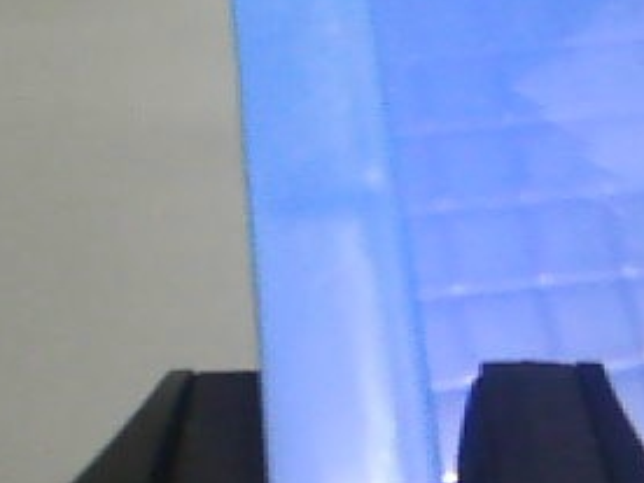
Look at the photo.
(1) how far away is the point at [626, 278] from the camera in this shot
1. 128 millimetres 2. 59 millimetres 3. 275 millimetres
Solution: 3. 275 millimetres
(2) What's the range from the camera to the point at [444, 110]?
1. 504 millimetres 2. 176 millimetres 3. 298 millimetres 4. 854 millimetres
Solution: 3. 298 millimetres
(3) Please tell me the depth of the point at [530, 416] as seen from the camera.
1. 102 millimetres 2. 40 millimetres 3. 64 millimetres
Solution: 1. 102 millimetres
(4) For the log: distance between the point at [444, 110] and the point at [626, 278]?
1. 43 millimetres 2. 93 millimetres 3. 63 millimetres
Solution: 3. 63 millimetres
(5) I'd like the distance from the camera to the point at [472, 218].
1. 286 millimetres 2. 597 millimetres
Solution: 1. 286 millimetres
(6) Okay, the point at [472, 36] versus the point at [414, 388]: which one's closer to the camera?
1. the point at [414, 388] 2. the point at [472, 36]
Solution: 1. the point at [414, 388]
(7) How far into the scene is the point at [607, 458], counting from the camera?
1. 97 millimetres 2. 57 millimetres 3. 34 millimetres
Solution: 1. 97 millimetres
